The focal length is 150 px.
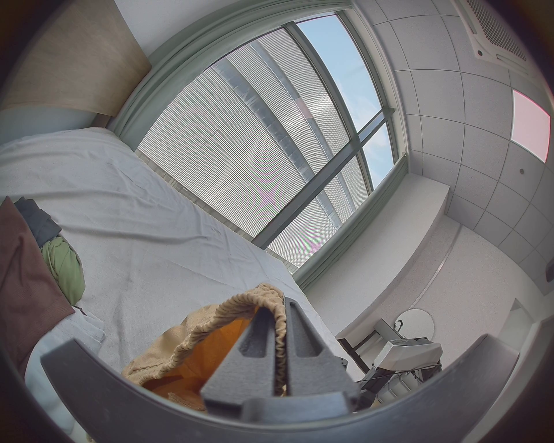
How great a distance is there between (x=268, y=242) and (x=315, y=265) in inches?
30.67

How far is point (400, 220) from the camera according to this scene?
180.4cm

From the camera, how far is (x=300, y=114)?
1.183m

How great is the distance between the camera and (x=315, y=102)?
1.180 metres

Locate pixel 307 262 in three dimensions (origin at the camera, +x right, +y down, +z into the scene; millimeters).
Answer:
(392, 532, 1879)

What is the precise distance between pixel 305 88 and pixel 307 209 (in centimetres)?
120.3

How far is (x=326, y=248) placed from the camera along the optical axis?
1858mm

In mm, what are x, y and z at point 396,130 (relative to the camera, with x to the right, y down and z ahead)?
(1826, -1393, 1671)

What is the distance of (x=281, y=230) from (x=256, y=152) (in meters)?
0.786

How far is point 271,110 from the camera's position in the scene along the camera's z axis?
1069 millimetres

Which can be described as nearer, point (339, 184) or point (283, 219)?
point (283, 219)

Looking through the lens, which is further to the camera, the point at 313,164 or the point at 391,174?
the point at 391,174

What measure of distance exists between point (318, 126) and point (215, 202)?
1.223 metres

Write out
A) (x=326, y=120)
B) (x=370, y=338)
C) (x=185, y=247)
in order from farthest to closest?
1. (x=370, y=338)
2. (x=326, y=120)
3. (x=185, y=247)

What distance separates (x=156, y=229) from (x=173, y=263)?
0.159m

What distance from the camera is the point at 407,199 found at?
6.177 feet

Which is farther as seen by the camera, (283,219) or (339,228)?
(339,228)

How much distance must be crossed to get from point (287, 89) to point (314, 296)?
243.0cm

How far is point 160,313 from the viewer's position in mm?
263

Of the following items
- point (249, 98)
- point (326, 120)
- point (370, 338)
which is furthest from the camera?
point (370, 338)

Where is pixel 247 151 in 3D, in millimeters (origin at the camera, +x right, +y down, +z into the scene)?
(-242, -578, 1151)

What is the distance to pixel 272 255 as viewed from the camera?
166.4 centimetres

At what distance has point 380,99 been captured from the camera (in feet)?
4.729
